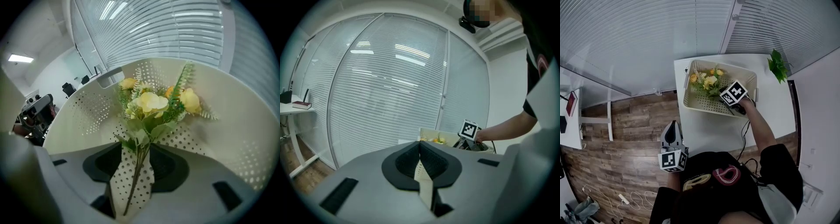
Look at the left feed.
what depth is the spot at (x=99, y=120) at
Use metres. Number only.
0.211

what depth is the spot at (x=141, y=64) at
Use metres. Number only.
0.163

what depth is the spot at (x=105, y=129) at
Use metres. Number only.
0.205

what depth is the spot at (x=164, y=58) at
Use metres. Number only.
0.115

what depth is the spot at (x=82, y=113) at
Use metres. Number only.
0.165

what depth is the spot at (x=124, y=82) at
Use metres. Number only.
0.168

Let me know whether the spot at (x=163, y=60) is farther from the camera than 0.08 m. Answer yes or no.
yes

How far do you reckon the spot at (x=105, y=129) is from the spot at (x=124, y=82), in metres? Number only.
0.161

